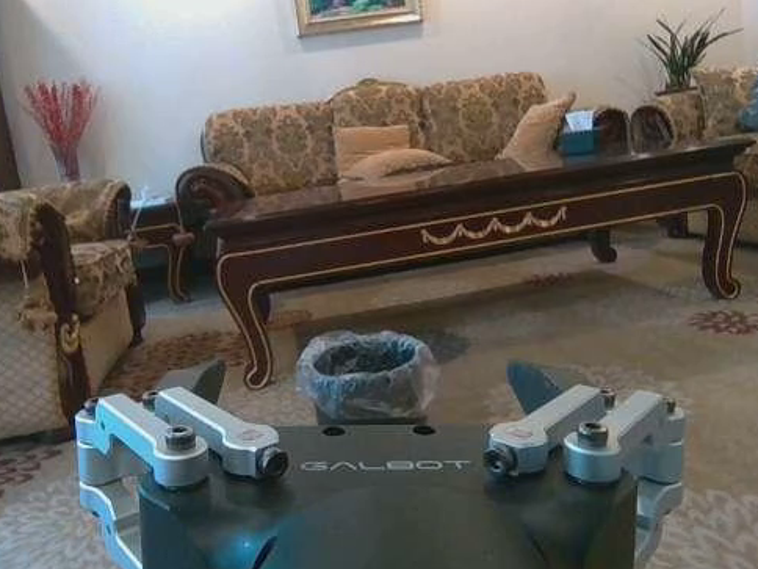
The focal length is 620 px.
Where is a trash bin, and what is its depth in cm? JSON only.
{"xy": [367, 375], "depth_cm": 109.9}
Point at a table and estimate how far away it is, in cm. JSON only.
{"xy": [487, 223], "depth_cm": 185.8}
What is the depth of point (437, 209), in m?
1.830
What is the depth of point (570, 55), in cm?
403.3
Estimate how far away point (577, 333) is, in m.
1.895
